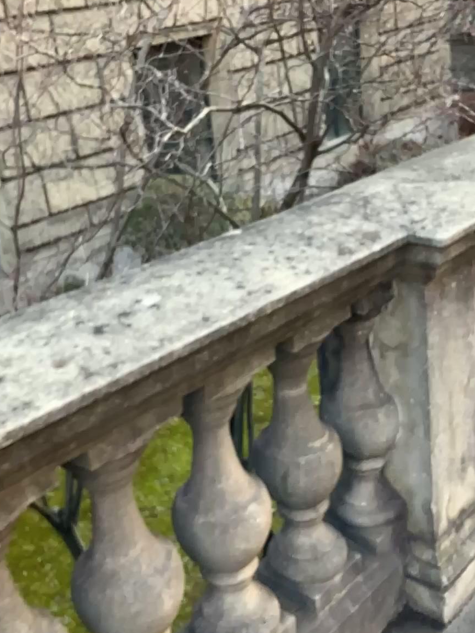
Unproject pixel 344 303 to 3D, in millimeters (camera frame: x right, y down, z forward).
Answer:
(218, -26, 1791)

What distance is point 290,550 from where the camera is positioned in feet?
6.54

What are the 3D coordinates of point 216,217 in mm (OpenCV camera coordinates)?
(-57, -274, 2449)

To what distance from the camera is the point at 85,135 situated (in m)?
2.33

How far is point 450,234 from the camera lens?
5.97 feet

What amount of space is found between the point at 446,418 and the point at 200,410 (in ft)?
2.53

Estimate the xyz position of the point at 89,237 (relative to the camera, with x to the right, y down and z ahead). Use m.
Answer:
(-0.38, -0.20, 2.28)

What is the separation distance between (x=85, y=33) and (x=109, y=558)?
1.43 metres

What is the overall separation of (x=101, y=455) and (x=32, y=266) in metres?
1.07

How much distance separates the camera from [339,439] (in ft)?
6.87

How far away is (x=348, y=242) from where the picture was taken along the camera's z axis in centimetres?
168

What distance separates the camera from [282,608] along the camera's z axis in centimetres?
198

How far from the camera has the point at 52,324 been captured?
1.40m

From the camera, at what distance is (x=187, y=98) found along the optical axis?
2.21m

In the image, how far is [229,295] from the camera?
1483mm
